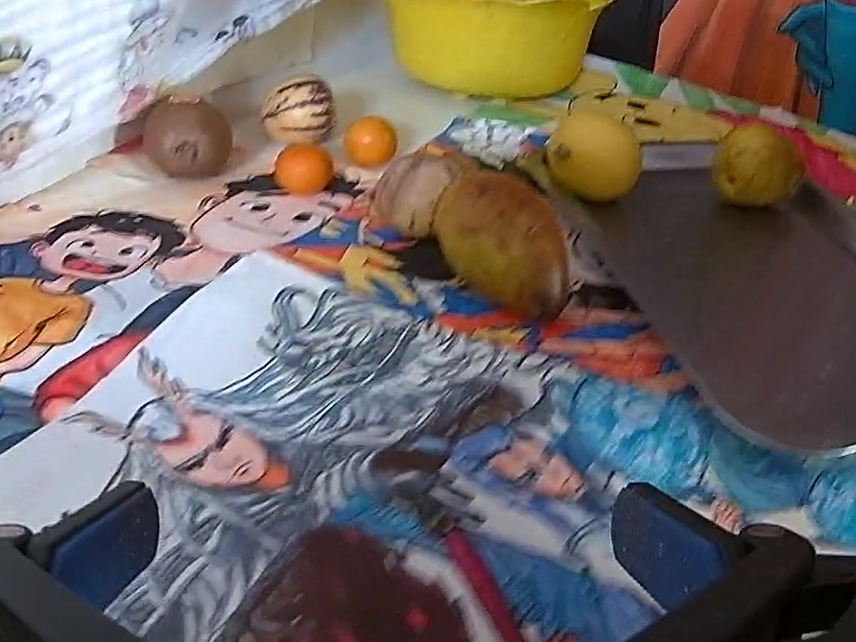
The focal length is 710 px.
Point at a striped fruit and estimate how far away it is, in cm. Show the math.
Position in the image: (296, 108)
Edge pixels: (261, 113), (334, 107)
Size in pixels = sqrt((334 - 261)^2 + (113 - 107)^2) = 73 px
Actual size: about 4.9 cm
Distance = focal length * actual size / size in pixels = 710 * 4.9 / 73 = 47.7 cm
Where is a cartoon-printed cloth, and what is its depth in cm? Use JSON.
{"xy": [226, 418], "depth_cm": 24.1}
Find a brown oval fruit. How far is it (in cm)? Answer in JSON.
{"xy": [505, 243], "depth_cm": 29.1}
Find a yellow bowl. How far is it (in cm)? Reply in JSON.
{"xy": [490, 39], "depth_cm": 51.8}
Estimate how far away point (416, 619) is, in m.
0.169
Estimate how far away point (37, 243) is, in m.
0.339
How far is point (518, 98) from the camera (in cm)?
57.4
